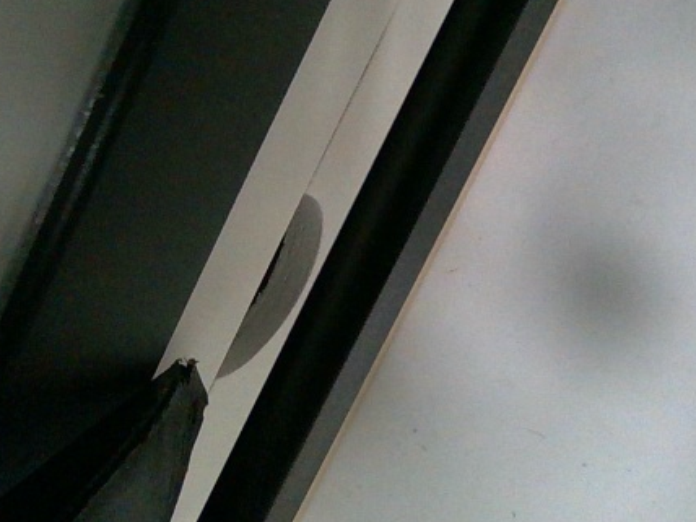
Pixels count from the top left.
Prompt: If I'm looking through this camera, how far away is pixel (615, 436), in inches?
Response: The depth is 8.6 inches.

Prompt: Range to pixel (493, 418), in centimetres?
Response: Close to 23.3 centimetres.

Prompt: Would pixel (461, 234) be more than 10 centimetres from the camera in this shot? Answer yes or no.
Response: yes

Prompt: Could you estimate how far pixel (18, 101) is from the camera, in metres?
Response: 0.063 metres or so.

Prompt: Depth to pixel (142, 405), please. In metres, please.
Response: That's 0.088 metres.

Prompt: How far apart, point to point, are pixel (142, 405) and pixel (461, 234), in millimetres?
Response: Approximately 169 millimetres.

